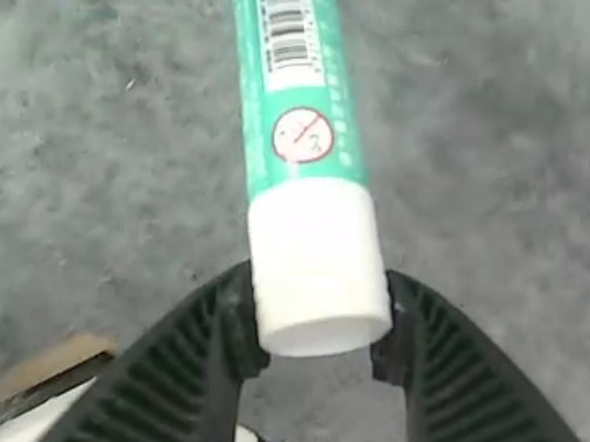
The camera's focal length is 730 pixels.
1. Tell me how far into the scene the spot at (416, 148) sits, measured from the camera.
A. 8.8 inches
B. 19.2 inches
A
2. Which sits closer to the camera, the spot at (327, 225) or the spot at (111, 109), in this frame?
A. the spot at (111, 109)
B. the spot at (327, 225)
B
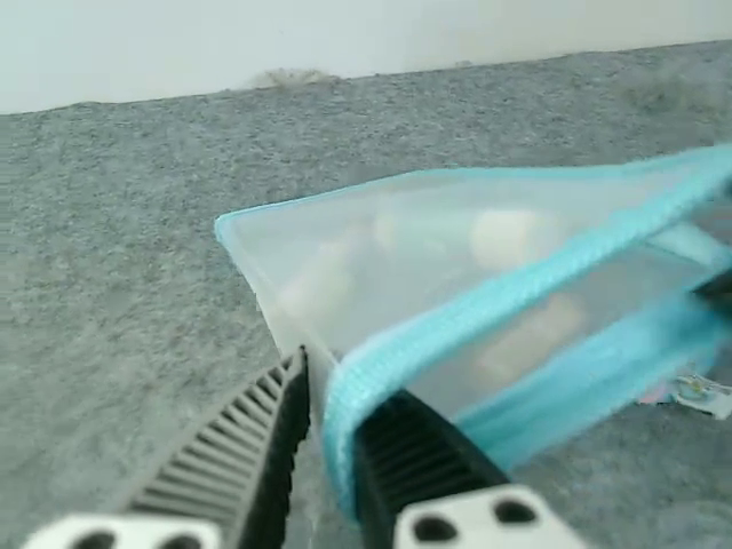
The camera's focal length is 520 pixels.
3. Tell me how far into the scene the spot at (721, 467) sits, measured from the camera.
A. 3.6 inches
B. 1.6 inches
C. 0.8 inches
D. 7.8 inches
D
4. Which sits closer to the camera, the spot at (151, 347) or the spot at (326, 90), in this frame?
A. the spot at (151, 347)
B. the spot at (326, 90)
A
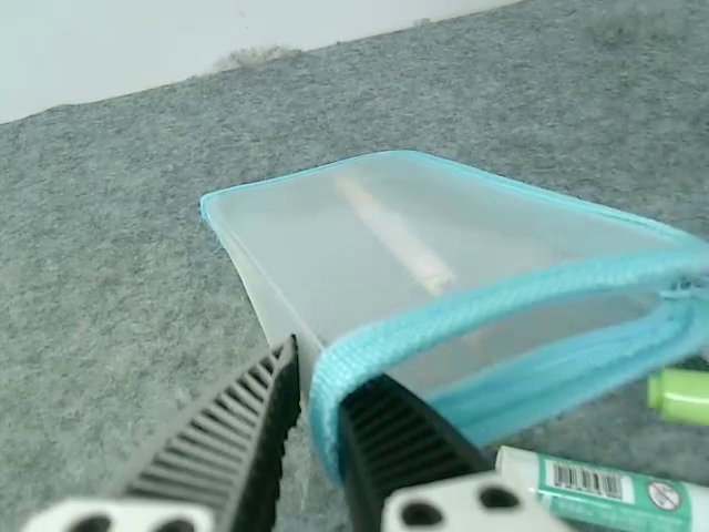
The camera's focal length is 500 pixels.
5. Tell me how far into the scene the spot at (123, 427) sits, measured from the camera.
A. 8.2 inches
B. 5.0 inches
A
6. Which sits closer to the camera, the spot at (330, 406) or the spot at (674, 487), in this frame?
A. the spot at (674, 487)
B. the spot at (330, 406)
B
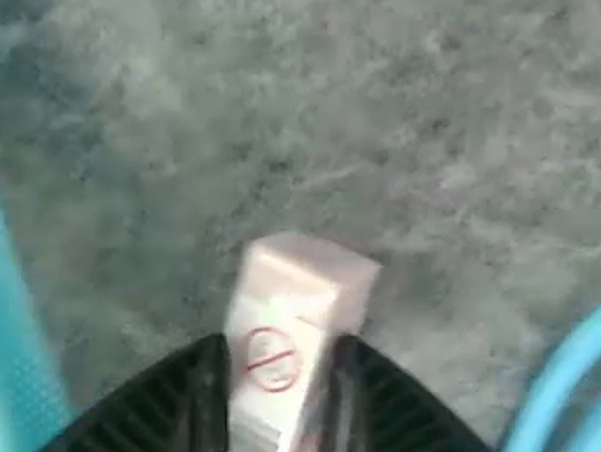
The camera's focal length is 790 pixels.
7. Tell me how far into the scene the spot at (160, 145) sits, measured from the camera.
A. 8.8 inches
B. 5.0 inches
B
